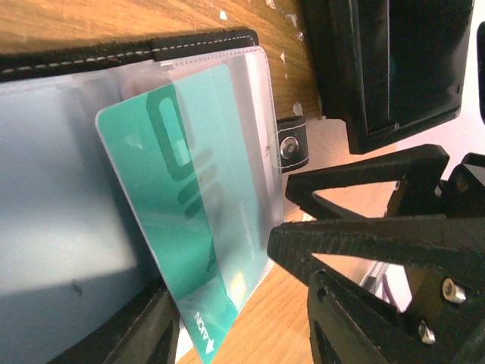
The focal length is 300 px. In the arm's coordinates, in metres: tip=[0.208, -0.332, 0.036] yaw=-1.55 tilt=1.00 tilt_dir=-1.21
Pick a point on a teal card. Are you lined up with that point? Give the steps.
Teal card: at (174, 142)
Where the gripper would land if lowered straight down: (219, 283)
Offset right in the image: about -0.019 m
Offset up in the image: about 0.048 m
Image right, in the arm's axes = (cos(yaw), sin(yaw)) = (cos(-1.55), sin(-1.55)) = (0.021, -1.000)
Image up, in the arm's axes = (-sin(yaw), cos(yaw)) = (1.000, 0.021)
Move = offset right * image right + offset up * image up = -0.019 * (0.021, -1.000) + 0.048 * (1.000, 0.021) = (0.048, 0.020) m
Goal = tip + move = (0.208, -0.332) + (0.048, 0.020) = (0.256, -0.312) m
Length of the move = sqrt(0.048^2 + 0.020^2) = 0.052 m
Lined up (within 0.02 m)? 0.052 >= 0.02, so no
